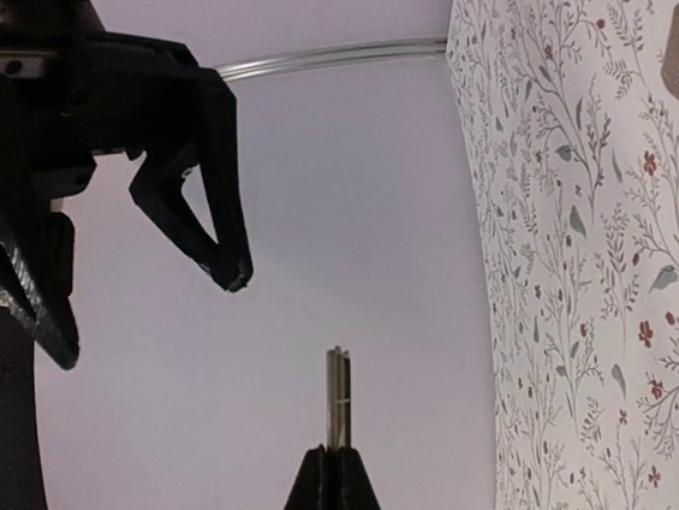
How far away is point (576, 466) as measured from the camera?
0.295 metres

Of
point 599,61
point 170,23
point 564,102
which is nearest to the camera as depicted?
point 599,61

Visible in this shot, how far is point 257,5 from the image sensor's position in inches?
25.56

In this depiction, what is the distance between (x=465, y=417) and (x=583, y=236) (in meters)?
0.428

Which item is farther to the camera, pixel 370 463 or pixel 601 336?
pixel 370 463

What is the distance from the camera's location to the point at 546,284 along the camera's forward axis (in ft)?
1.246

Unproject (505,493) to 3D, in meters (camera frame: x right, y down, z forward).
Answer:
(0.252, 0.359, 0.514)

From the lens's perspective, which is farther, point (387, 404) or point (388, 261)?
point (388, 261)

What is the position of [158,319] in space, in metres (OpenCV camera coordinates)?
(-0.343, 0.122, 0.720)

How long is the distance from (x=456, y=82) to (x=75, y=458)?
1.081 m

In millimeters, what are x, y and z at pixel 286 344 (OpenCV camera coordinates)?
(-89, 152, 680)

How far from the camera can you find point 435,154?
2.348ft

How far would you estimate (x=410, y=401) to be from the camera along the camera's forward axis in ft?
2.076

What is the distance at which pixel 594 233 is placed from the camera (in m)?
0.273

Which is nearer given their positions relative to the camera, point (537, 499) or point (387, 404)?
point (537, 499)

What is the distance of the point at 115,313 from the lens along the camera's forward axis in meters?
0.734

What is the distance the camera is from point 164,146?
16.2 cm

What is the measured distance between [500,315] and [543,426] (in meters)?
0.205

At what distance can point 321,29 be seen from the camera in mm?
729

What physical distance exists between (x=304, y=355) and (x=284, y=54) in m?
0.610

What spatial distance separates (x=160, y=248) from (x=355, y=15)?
58.7 centimetres

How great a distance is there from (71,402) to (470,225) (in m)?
0.871

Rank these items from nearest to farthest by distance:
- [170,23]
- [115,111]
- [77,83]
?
[77,83] → [115,111] → [170,23]
